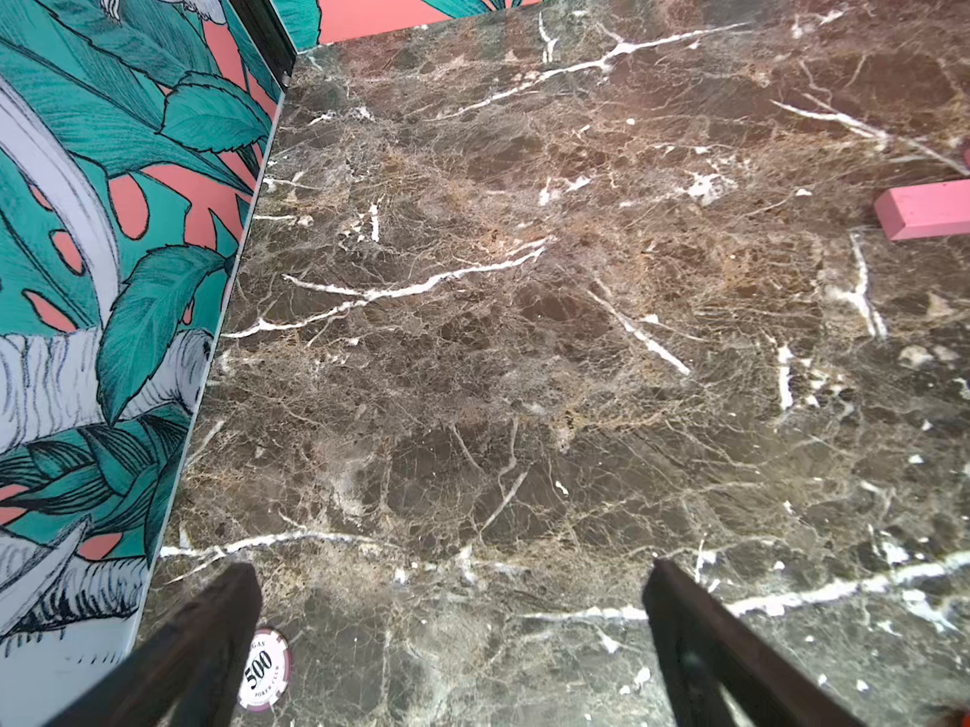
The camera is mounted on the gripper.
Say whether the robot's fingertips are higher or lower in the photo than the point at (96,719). higher
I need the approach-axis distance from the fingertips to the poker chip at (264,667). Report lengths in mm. ~81 millimeters
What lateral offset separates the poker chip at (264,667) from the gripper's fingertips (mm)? left 115 millimeters
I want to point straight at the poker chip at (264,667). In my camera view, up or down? down
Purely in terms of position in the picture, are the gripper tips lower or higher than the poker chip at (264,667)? higher
